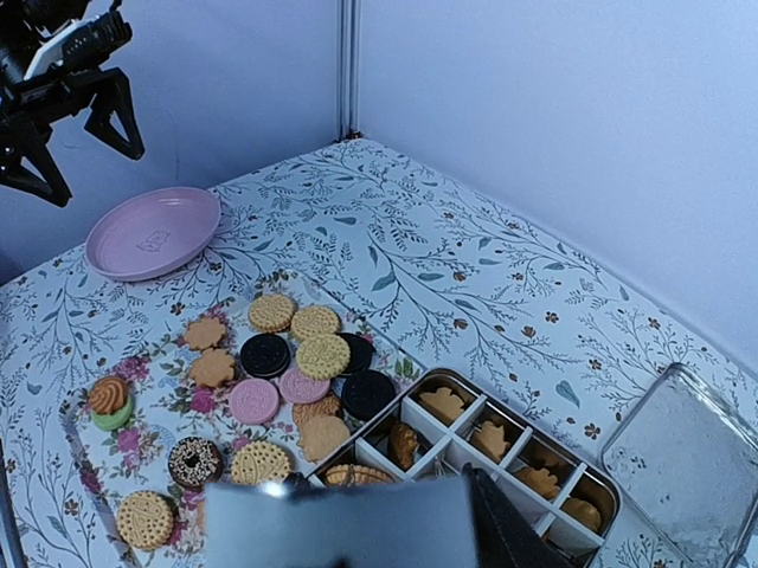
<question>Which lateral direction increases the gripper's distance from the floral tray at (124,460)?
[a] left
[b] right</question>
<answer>b</answer>
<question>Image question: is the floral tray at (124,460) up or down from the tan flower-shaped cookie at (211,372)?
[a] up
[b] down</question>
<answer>b</answer>
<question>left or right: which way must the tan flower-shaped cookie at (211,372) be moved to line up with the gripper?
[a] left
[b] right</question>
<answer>b</answer>
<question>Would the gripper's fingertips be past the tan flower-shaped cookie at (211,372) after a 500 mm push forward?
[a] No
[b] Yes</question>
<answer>b</answer>
